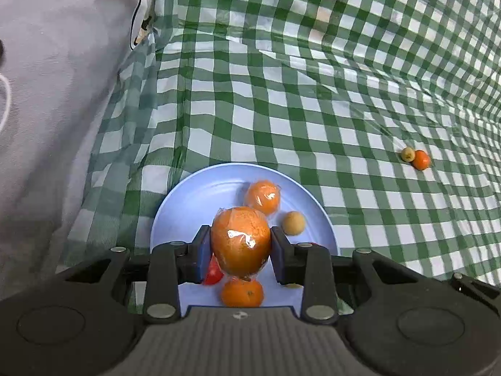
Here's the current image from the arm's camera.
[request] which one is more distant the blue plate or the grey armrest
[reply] the blue plate
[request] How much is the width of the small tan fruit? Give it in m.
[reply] 0.028 m
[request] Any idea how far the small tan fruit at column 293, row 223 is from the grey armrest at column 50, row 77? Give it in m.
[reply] 0.292 m
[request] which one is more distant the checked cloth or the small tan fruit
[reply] the checked cloth
